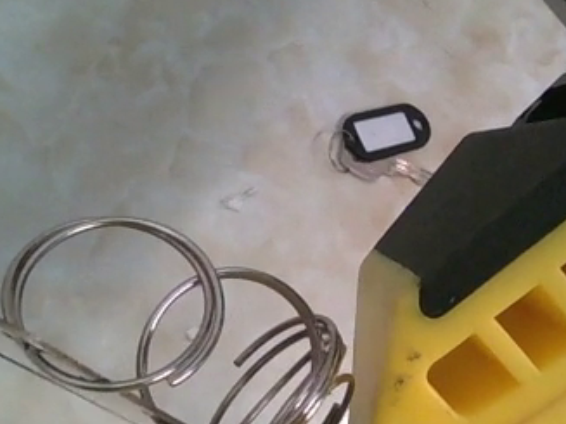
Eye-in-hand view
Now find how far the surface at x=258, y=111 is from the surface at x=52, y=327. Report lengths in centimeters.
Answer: I'd say 11.5 centimeters.
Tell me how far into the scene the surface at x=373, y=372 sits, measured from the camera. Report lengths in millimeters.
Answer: 99 millimeters or so.
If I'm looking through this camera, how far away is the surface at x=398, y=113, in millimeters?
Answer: It's 304 millimeters away.
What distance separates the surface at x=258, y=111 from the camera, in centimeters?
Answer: Roughly 27.8 centimeters from the viewpoint.
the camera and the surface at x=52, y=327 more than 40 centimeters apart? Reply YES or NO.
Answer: NO
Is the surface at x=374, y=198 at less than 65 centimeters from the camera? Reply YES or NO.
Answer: YES
